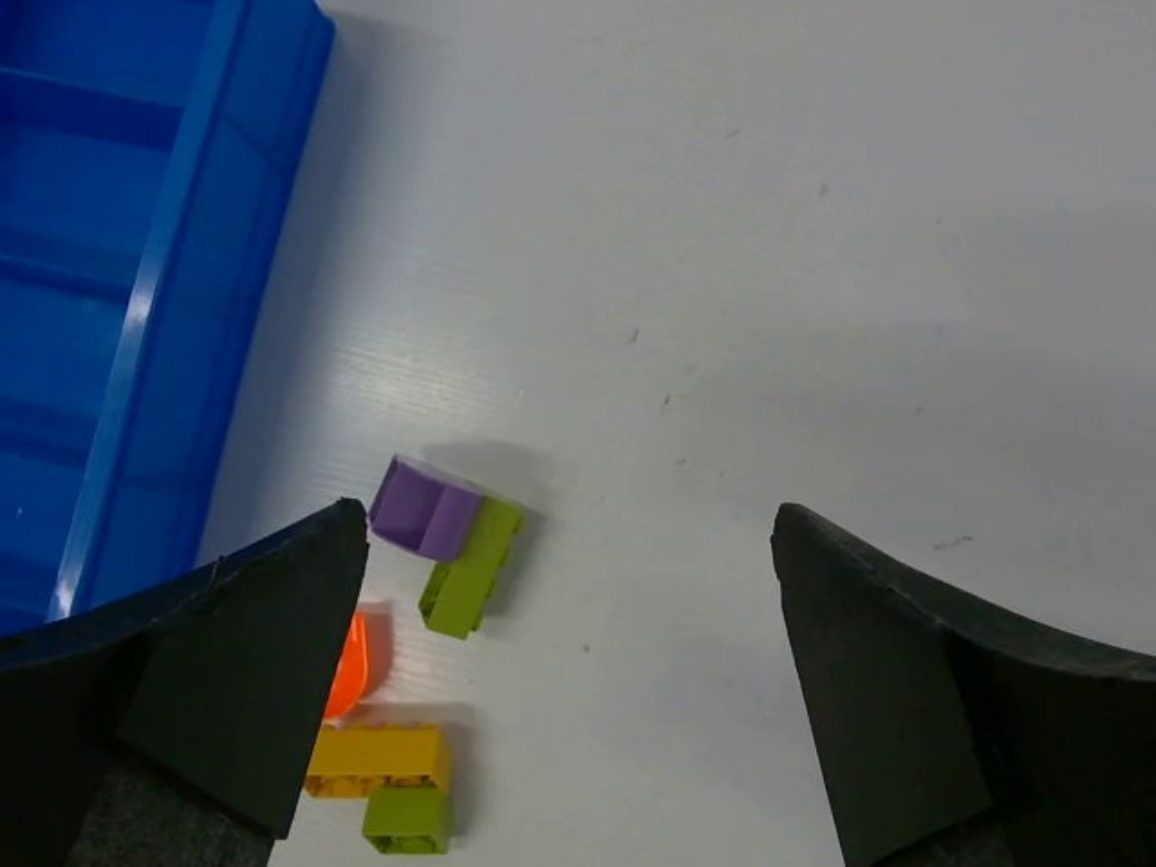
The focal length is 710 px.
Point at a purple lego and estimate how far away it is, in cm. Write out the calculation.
Location: (423, 510)
Opposite edges: (378, 493), (471, 530)
Size in the image = sqrt((471 - 378)^2 + (530 - 493)^2) = 100 px
Physical size: about 4.2 cm
Depth = focal length * physical size / size in the image = 710 * 4.2 / 100 = 29.8 cm
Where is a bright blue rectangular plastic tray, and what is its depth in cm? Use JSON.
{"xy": [154, 116], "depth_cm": 32.7}
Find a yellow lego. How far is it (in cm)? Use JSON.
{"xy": [363, 759], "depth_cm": 30.9}
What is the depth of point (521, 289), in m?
0.355
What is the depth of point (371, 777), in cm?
31.7
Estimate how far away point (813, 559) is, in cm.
12.2
